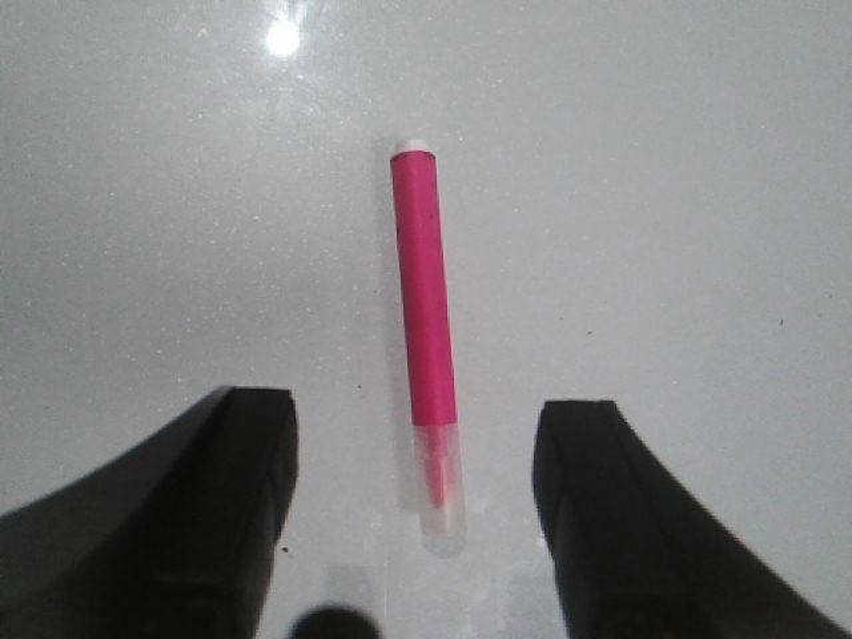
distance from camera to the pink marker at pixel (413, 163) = 22 centimetres.
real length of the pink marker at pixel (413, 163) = 14 centimetres.
